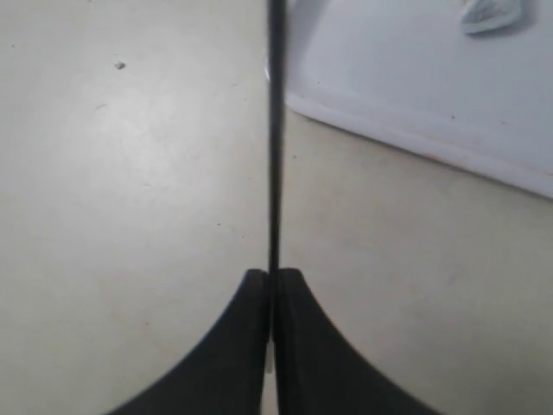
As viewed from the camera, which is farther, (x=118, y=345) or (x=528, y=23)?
(x=118, y=345)

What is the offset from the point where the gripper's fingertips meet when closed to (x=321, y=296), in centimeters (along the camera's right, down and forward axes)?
(2.0, 1.3, 6.0)

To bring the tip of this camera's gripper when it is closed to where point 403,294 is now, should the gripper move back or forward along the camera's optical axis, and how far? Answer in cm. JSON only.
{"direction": "forward", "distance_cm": 4.9}

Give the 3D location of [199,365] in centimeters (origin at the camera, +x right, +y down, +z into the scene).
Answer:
(-1.3, 3.0, 7.2)

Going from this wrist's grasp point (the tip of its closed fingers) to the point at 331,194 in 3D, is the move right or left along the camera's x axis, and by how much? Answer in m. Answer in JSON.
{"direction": "right", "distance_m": 0.025}

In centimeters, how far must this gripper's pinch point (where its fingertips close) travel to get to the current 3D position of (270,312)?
2.2

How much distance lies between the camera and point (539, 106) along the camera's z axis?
0.162 meters

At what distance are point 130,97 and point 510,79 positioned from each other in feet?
0.590

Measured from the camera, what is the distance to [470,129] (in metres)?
0.166

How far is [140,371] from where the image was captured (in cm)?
20.3

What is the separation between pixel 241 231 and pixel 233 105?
61 millimetres

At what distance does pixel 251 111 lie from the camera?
0.668ft

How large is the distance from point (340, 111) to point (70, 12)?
0.177 meters

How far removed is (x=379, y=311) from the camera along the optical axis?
171mm

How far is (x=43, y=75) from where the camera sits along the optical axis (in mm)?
253

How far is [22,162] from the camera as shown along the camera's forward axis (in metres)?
0.249

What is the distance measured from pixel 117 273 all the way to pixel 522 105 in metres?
0.196

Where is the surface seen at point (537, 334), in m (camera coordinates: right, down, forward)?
(0.093, 0.051, 0.152)

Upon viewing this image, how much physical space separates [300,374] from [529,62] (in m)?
0.156

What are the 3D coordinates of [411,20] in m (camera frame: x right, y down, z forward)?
(0.058, -0.072, 0.184)

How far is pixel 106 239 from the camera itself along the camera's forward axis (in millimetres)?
221

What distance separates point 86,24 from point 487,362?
0.854ft

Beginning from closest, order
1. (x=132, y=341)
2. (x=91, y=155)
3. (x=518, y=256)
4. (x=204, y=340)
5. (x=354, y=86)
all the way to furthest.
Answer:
(x=204, y=340), (x=518, y=256), (x=354, y=86), (x=132, y=341), (x=91, y=155)

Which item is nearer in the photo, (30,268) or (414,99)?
(414,99)

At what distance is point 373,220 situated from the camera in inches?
6.97

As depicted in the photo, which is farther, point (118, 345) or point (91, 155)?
point (91, 155)

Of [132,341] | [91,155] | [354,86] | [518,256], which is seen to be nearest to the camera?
[518,256]
